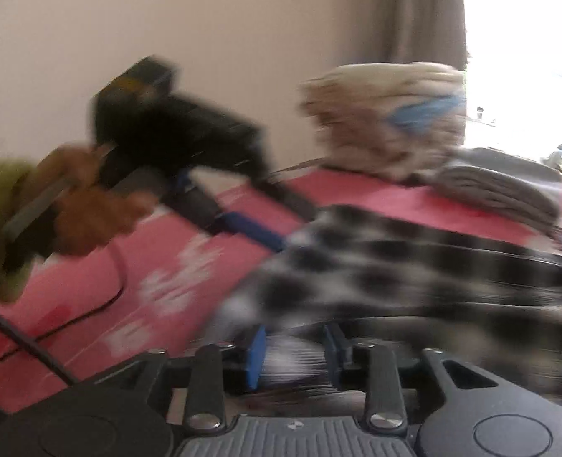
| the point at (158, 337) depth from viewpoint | 237 millimetres |
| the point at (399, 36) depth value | 1324 millimetres |
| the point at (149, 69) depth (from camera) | 193 millimetres |
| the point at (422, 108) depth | 455 millimetres |
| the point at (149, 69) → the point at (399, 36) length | 1607 millimetres |
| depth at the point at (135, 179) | 195 millimetres |
